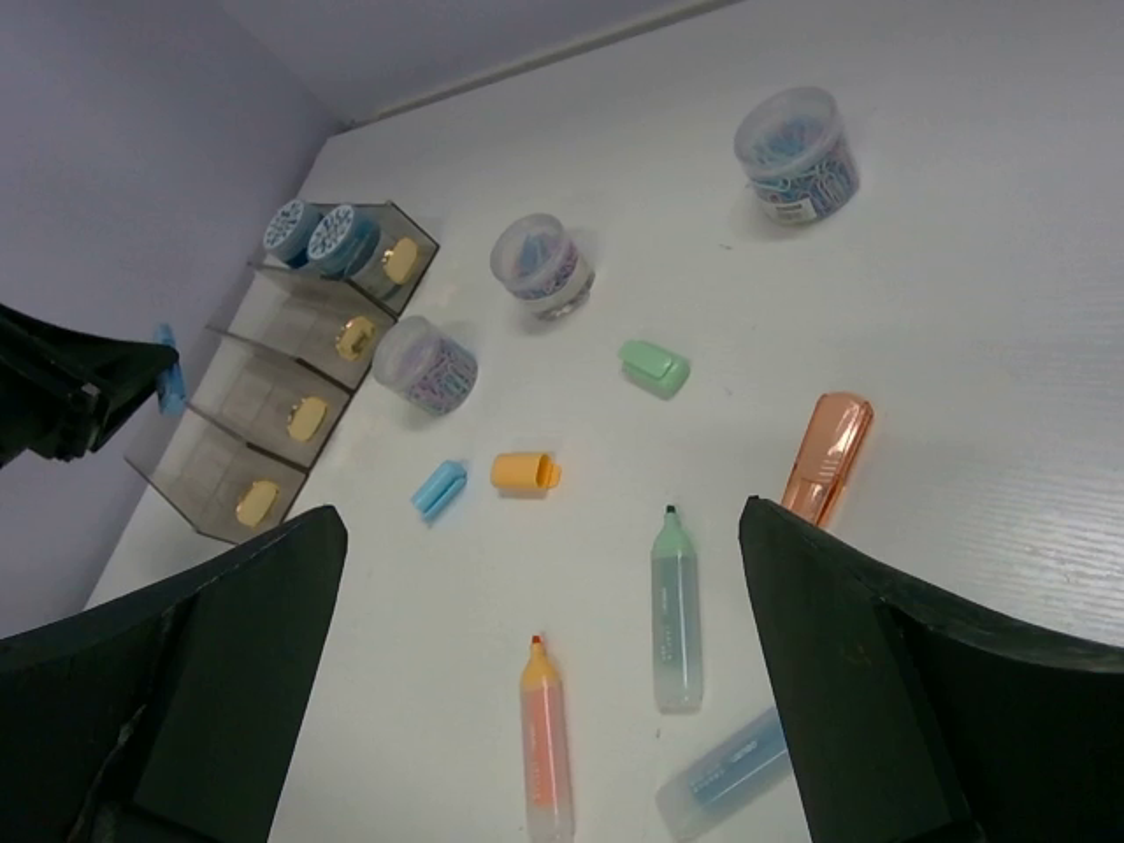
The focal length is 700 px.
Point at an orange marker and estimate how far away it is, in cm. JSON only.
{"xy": [540, 685], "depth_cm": 37.1}
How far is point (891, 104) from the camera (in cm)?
41.6
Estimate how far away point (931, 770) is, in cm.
7.2
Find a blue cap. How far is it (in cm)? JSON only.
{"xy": [446, 482], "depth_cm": 47.7}
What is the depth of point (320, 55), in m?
0.836
